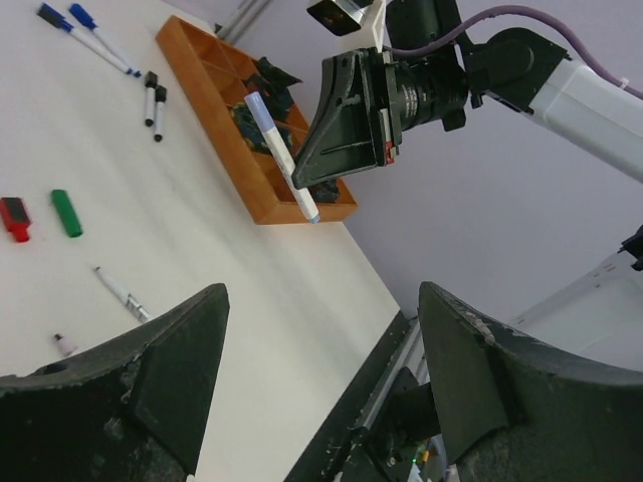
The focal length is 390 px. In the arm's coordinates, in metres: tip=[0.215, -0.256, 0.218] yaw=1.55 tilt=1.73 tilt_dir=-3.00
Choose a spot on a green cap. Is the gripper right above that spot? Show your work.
Green cap: pixel (61, 200)
Going straight down, the gripper lands at: (76, 466)
Offset right in the image ~ -0.108 m
Offset up in the image ~ 0.169 m
Image right, in the arm's axes = (cos(yaw), sin(yaw)) = (cos(1.55), sin(1.55)) = (0.021, 1.000)
Image up, in the arm's axes = (-sin(yaw), cos(yaw)) = (-1.000, 0.021)
Move = offset right * image right + offset up * image up = -0.108 * (0.021, 1.000) + 0.169 * (-1.000, 0.021) = (-0.171, -0.104) m
Goal = tip + move = (0.215, -0.256) + (-0.171, -0.104) = (0.044, -0.360) m
Distance to move = sqrt((-0.171)**2 + (-0.104)**2) = 0.200 m
Lined up (within 0.02 m)? 0.200 >= 0.02, so no
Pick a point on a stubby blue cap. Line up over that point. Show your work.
Stubby blue cap: pixel (257, 107)
Going straight down, the gripper lands at: (76, 466)
Offset right in the image ~ -0.037 m, after correcting for the viewing angle (in raw pixels, the point is right of the landing spot)
Offset up in the image ~ 0.204 m
Image right, in the arm's axes = (cos(yaw), sin(yaw)) = (cos(1.55), sin(1.55)) = (0.021, 1.000)
Image up, in the arm's axes = (-sin(yaw), cos(yaw)) = (-1.000, 0.021)
Move = offset right * image right + offset up * image up = -0.037 * (0.021, 1.000) + 0.204 * (-1.000, 0.021) = (-0.205, -0.033) m
Goal = tip + move = (0.215, -0.256) + (-0.205, -0.033) = (0.010, -0.289) m
Distance to move = sqrt((-0.205)**2 + (-0.033)**2) = 0.208 m
Lined up before the move (within 0.02 m)? 0.208 >= 0.02, so no
